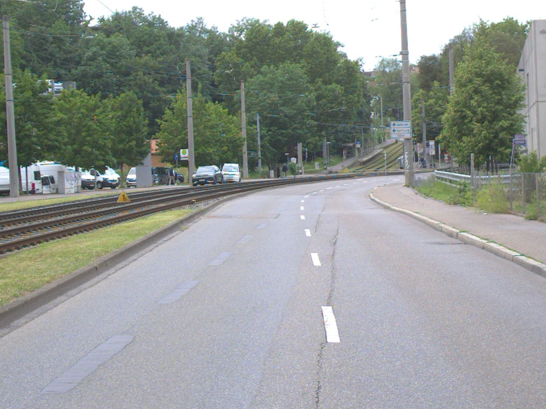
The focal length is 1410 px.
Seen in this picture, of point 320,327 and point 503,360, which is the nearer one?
point 503,360

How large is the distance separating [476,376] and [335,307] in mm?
4696

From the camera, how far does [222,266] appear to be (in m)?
20.6

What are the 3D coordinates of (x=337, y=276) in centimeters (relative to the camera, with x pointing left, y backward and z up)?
(-86, -1879, -95)

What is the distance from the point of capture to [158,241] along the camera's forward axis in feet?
85.2

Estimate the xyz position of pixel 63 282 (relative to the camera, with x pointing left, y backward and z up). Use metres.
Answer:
(2.50, -16.88, -0.93)

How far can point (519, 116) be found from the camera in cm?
5799

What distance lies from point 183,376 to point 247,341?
6.79 ft

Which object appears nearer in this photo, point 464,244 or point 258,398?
point 258,398

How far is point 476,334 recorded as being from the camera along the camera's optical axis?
12.6m

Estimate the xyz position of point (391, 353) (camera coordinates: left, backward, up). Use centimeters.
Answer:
(-96, -1149, -120)

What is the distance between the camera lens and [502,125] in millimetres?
57694

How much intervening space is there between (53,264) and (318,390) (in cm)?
1114

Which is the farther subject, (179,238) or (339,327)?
(179,238)

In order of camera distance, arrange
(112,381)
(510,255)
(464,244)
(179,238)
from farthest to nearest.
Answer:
(179,238) → (464,244) → (510,255) → (112,381)

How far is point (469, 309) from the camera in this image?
14.6m

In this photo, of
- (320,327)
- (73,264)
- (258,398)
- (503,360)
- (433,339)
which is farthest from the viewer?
(73,264)

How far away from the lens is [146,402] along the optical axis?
356 inches

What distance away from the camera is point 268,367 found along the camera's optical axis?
1069 cm

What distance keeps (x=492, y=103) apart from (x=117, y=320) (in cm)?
4543

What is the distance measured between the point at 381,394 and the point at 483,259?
12804 mm

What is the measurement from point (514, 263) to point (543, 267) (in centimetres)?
95

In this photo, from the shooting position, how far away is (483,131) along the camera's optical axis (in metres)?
58.6
